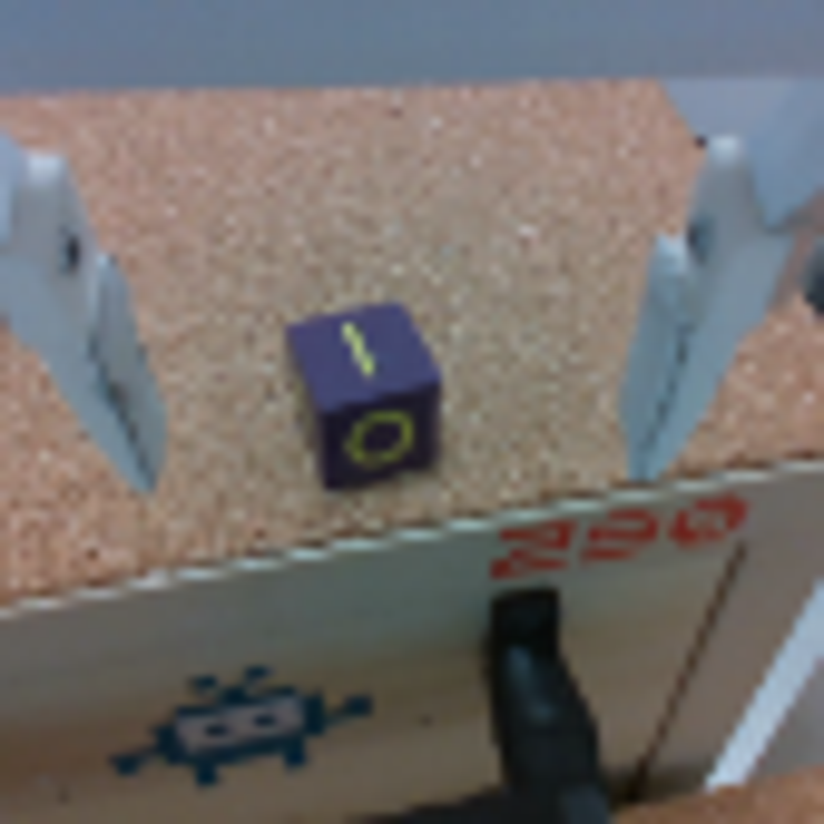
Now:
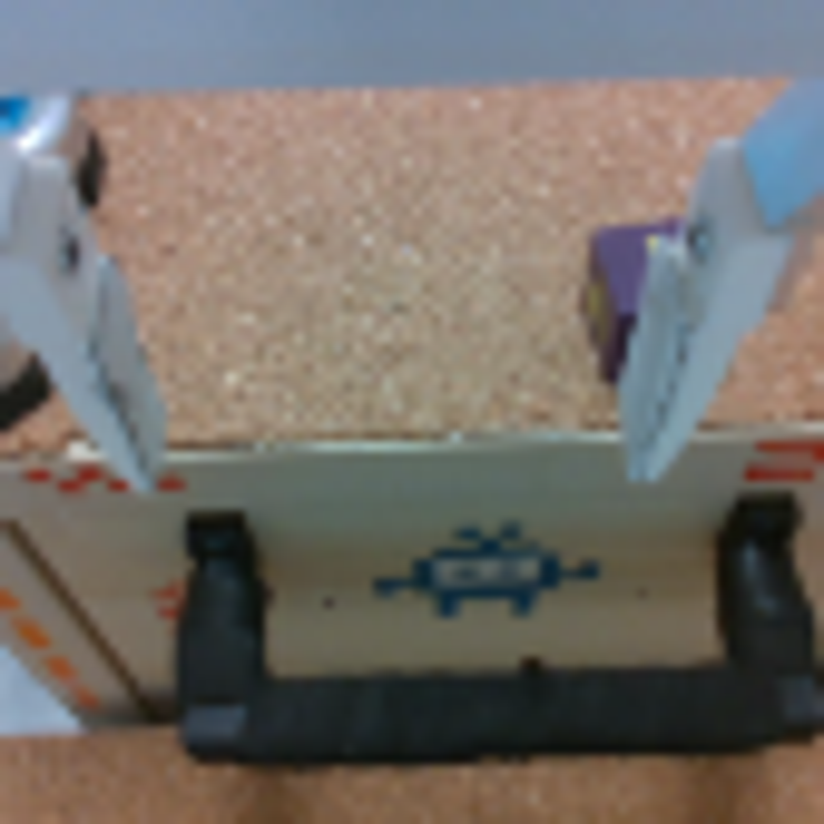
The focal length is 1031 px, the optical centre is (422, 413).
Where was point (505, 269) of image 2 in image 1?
[205, 378]
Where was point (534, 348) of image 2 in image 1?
[246, 461]
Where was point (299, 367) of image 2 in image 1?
out of view
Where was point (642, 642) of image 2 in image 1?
[438, 775]
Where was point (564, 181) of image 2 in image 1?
[272, 282]
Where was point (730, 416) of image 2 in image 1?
[463, 509]
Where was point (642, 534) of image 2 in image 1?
[404, 654]
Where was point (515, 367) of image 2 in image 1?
[223, 485]
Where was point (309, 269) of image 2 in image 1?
out of view
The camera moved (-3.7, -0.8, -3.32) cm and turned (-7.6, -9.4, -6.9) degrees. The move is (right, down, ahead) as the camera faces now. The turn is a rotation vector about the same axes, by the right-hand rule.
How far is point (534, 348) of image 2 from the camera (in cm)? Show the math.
Match in image 1: (246, 461)
Lens distortion: small
Without the rotation = (246, 461) rotated by (7.6, 9.4, 6.9) degrees = (420, 313)
Parallax in x = 420 - 534 = -114 px
Pixels from centre = 420 - 422 = -2 px
Depth = (focal length * move right - pixels from centre * move ahead) / parallax = (1031 * (-3.7) - (-2) * (-3.32)) / (-114) = (-3814.7 - 6.64) / (-114) = -3821.34 / (-114) = 33.5 cm
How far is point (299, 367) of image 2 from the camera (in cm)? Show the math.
Match in image 1: out of view, so can't triangulate
Depth by eye: about 33.6 cm
